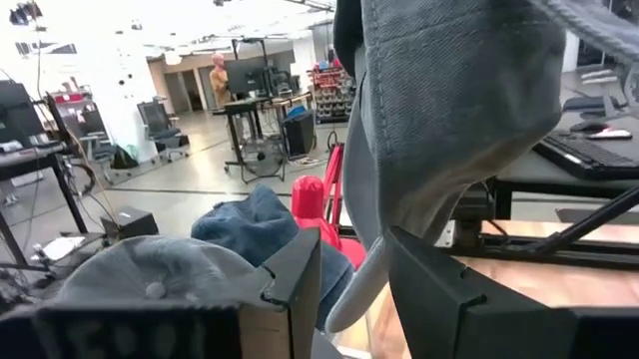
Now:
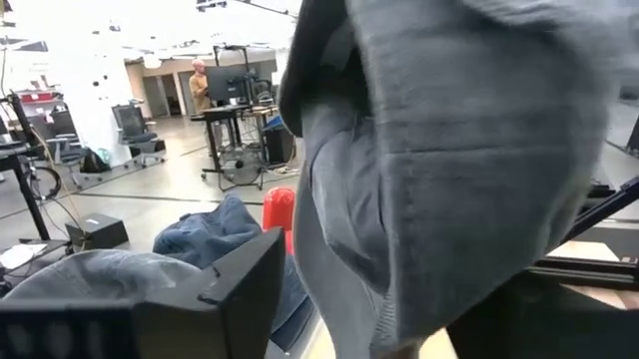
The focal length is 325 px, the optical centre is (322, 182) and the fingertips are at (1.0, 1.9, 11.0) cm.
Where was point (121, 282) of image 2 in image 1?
[166, 265]
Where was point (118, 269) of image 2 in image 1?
[164, 253]
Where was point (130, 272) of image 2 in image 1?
[174, 256]
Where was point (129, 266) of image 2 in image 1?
[173, 250]
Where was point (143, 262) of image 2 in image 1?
[185, 247]
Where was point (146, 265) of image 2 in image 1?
[188, 250]
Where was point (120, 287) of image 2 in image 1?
[166, 270]
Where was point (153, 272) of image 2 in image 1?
[195, 256]
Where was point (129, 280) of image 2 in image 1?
[173, 263]
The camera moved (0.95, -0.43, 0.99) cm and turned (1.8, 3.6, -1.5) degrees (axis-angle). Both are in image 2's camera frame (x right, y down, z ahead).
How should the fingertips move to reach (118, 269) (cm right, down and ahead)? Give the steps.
In image 1: (164, 253)
Lens distortion: small
Corrected for the turn = (164, 253) rotated by (-1.8, -3.6, 1.5) degrees = (135, 262)
Disparity in x = 135 - 118 = 17 px
Pixels from centre = 135 - 322 = -187 px
Depth = (focal length · move right - pixels from centre · move ahead) / disparity = (325 · 0.95 - (-187) · 0.99) / 17 = (308.75 - (-185.13)) / 17 = 493.88 / 17 = 29.1 cm
Right of the camera ≈ -18.5 cm
Down from the camera ≈ 7.9 cm
From the fingertips = (right, down, depth) - fingertips = (-18.5, 7.9, 29.1) - (1.0, 1.9, 11.0) = (-19.5, 6.0, 18.1) cm
Would closing now pinch that exact spot? no
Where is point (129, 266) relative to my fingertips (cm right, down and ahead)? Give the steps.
In image 1: (173, 250)
Lens distortion: small, but the shift is too small to rely on once the turn is undone
Depth ≈ 28.9 cm
Right of the camera ≈ -17.4 cm
Down from the camera ≈ 7.6 cm
From the fingertips = (right, down, depth) - fingertips = (-17.4, 7.6, 28.9) - (1.0, 1.9, 11.0) = (-18.4, 5.7, 17.9) cm
Would closing now pinch that exact spot? no
